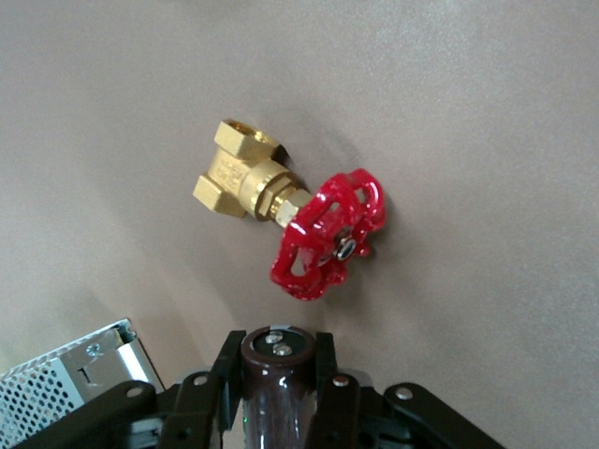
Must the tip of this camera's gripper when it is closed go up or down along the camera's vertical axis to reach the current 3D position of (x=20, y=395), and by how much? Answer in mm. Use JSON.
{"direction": "down", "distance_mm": 29}

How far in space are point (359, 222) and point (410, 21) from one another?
75 millimetres

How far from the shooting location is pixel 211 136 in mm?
166

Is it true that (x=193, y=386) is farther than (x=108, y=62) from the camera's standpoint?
No

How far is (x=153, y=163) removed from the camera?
180mm

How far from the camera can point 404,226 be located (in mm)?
146

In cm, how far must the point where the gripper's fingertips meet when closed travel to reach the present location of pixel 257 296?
3.3

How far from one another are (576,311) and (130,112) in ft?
0.690

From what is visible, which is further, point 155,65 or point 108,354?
point 108,354

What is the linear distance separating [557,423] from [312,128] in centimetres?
15.3

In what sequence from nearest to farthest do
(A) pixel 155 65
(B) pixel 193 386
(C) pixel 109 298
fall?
1. (B) pixel 193 386
2. (A) pixel 155 65
3. (C) pixel 109 298

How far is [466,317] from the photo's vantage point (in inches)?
5.73

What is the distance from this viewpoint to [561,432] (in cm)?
14.3

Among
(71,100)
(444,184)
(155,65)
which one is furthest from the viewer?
(71,100)

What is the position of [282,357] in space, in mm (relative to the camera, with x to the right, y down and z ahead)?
(-7, 48, 134)

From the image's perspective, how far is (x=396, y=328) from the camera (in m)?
0.156

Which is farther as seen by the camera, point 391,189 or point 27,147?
point 27,147

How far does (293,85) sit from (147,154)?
83 millimetres

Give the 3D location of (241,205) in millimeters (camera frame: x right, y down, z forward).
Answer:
(-24, -9, 143)

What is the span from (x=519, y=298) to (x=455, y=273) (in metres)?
0.025

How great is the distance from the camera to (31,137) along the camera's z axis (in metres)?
0.204

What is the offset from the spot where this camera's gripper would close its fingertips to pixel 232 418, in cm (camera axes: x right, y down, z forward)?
(-1.5, 0.7, -3.4)

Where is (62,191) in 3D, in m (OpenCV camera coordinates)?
(-0.137, -0.021, 0.205)

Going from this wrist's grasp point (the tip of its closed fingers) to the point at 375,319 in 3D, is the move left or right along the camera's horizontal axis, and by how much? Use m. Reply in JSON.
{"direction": "right", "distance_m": 0.042}

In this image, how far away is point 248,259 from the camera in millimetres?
174

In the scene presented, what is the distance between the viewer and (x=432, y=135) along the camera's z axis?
0.135 metres

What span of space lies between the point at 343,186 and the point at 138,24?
0.133 metres
